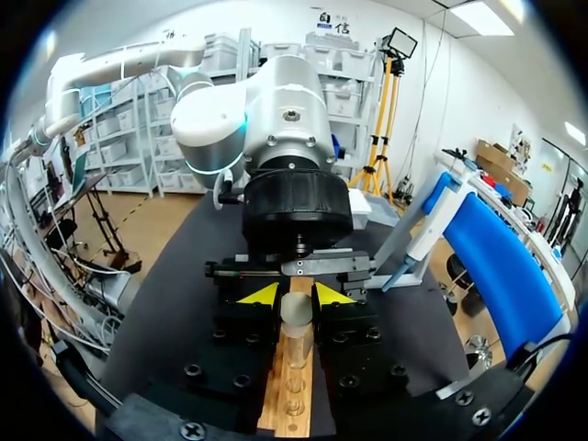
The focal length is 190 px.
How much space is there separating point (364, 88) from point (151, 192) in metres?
2.833

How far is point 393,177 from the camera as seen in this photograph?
91.86 inches

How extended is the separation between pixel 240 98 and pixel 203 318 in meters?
0.357

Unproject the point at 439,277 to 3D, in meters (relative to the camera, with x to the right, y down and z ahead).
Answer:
(1.220, 0.543, 1.278)

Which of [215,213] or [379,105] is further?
[379,105]

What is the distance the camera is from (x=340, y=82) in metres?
1.595

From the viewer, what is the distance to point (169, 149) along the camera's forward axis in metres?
1.701

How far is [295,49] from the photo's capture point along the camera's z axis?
1177 mm

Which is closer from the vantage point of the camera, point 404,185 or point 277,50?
point 277,50

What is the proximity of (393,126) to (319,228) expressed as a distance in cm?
244.2

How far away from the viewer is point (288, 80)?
7.24 inches

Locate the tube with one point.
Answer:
[294,353]

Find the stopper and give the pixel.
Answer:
(296, 313)

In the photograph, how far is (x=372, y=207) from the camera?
0.583 meters

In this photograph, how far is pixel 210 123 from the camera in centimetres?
18.8

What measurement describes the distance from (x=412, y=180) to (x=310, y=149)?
8.943 ft

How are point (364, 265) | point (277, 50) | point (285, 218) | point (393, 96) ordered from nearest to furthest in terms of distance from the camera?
point (285, 218)
point (364, 265)
point (277, 50)
point (393, 96)

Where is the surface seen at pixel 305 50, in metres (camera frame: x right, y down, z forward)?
(0.065, -1.418, 1.231)

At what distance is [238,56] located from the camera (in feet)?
3.985
